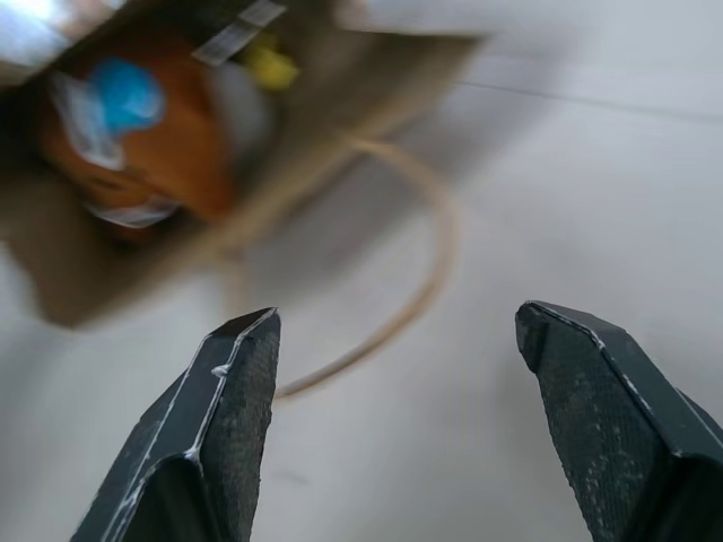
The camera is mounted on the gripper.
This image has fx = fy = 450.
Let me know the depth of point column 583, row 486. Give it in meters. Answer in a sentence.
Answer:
Relative to the camera, point column 583, row 486 sits at a depth of 0.075m.
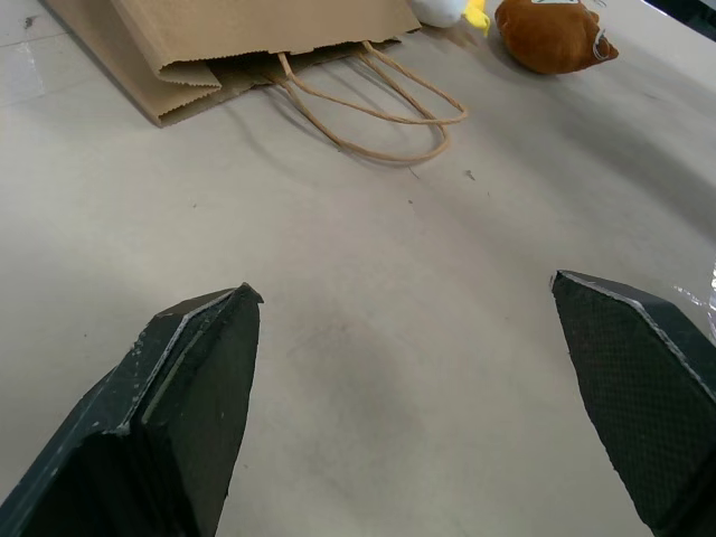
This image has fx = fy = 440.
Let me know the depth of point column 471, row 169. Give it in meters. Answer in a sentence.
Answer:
Relative to the camera, point column 471, row 169 sits at a depth of 0.256m.
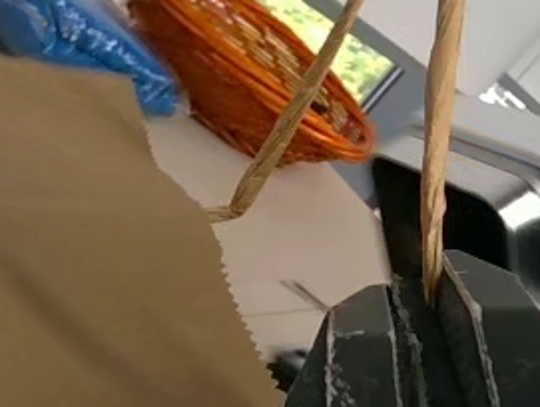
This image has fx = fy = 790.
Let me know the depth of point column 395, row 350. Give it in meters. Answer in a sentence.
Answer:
Relative to the camera, point column 395, row 350 sits at a depth of 0.071m.
